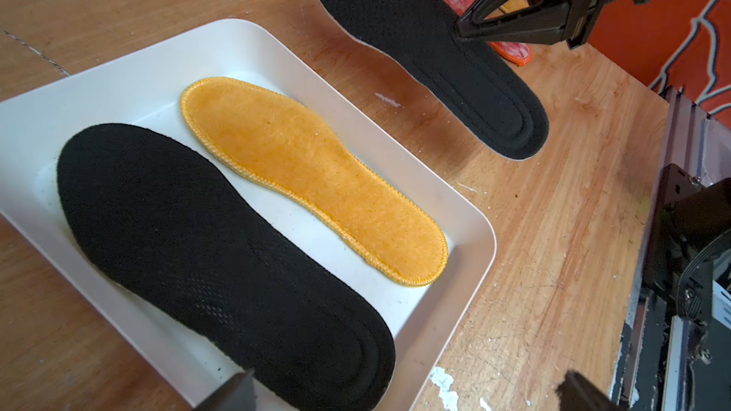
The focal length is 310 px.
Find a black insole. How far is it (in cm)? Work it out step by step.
Location: (165, 228)
Edge pixels: (61, 151), (389, 380)
Size in the image = sqrt((389 - 61)^2 + (380 - 151)^2) = 400 px
True size ≈ 23.3 cm
Distance from the camera = focal length * true size / size in the image = 310 * 23.3 / 400 = 18.1 cm
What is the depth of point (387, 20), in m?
0.256
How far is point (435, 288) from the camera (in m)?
0.233
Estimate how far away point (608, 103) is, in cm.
43.7
